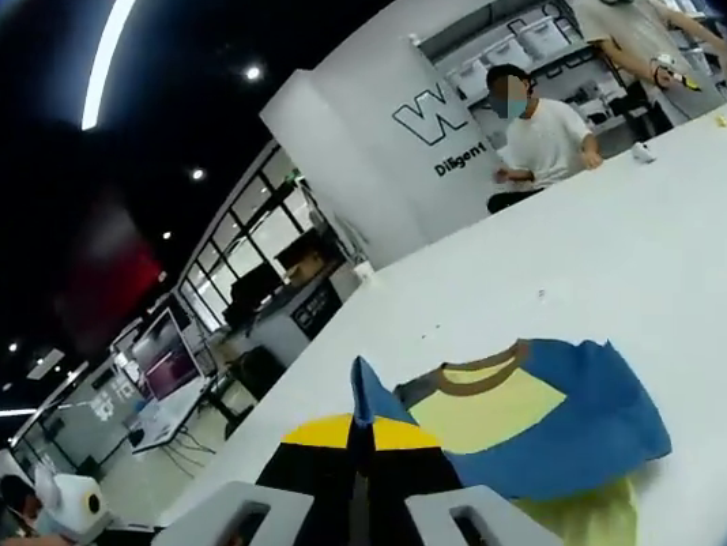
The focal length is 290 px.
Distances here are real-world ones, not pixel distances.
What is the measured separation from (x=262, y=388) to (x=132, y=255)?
2.52 m

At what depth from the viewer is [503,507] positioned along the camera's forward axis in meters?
0.05

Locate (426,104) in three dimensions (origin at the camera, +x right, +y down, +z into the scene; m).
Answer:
(0.597, -1.571, 2.306)

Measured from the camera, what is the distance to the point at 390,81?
2308mm

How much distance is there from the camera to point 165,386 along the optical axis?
0.75 m

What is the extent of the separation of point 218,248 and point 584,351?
5.58 metres

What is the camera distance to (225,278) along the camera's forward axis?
201.24 inches

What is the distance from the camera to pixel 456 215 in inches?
105.07

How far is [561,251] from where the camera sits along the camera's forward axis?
46.3 centimetres

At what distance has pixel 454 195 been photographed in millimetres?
2602

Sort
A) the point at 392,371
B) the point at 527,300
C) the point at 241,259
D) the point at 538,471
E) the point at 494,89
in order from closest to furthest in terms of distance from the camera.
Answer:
1. the point at 538,471
2. the point at 527,300
3. the point at 392,371
4. the point at 494,89
5. the point at 241,259

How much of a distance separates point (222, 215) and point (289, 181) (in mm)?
1504

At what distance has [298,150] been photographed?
2771 mm

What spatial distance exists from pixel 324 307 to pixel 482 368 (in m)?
2.36

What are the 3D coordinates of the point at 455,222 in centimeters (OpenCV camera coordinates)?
(89.9, -49.7, 270.0)

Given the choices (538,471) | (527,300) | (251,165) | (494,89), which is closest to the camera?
(538,471)

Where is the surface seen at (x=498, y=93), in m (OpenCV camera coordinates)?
(0.668, -0.887, 1.099)

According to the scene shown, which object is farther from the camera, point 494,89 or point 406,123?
point 406,123

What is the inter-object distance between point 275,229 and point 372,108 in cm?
259.3

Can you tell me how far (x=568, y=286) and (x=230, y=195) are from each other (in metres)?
4.88

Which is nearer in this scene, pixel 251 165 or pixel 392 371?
pixel 392 371

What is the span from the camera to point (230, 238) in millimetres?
4754

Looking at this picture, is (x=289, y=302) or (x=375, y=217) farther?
(x=375, y=217)
